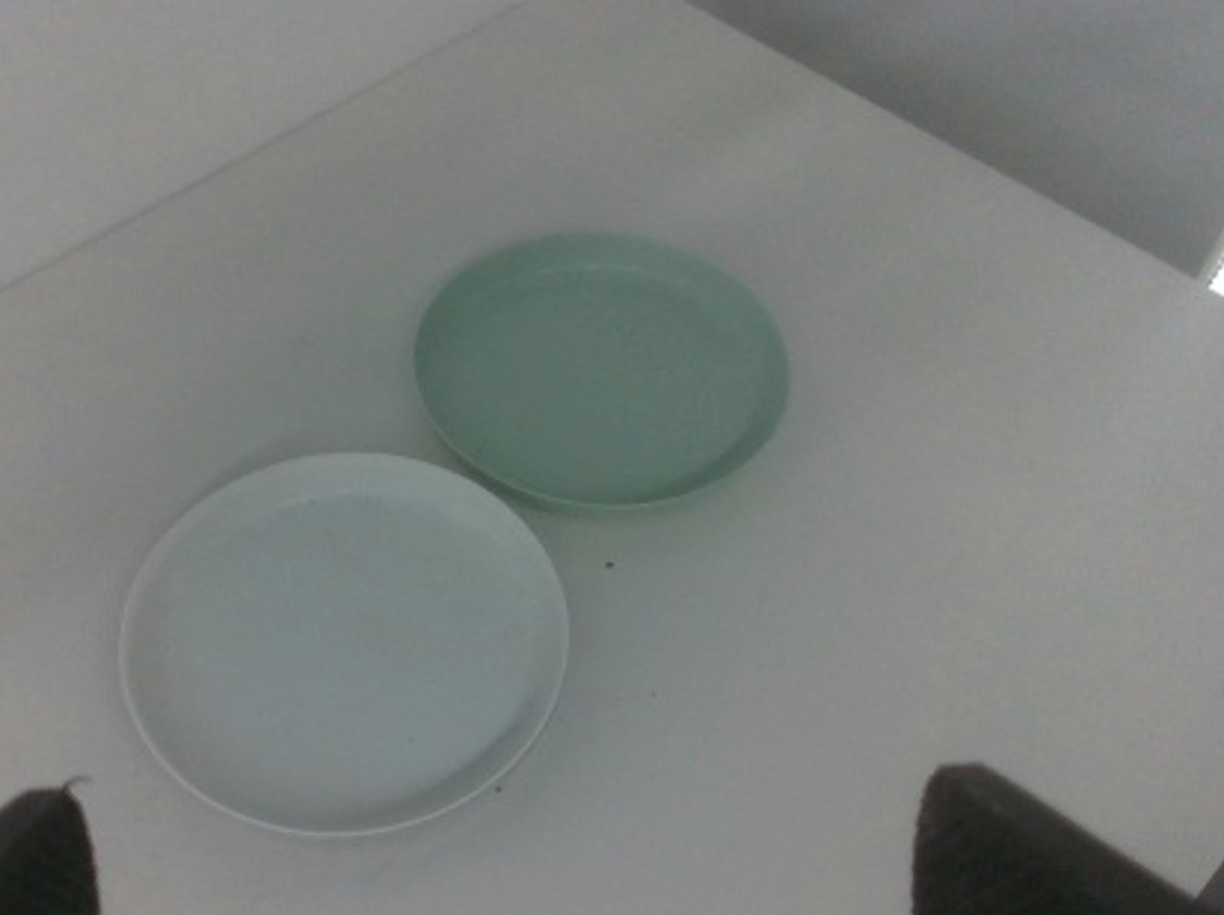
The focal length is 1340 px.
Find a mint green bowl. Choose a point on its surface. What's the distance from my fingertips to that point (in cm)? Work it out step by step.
Where the fingertips would meet: pixel (516, 861), depth ~ 11.9 cm
Mint green bowl: pixel (600, 365), depth ~ 66.6 cm
Forward = object depth - fingertip depth = 66.6 - 11.9 = 54.7 cm
Right of the fingertips ~ 5.9 cm
Down from the fingertips ~ -11.5 cm
Straight-line distance = sqrt(forward**2 + right**2 + down**2) = sqrt(54.7**2 + 5.9**2 + (-11.5)**2) = 56.2 cm
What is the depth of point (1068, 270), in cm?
70.9
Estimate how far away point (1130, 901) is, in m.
0.090
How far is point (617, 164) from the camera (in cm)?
75.8
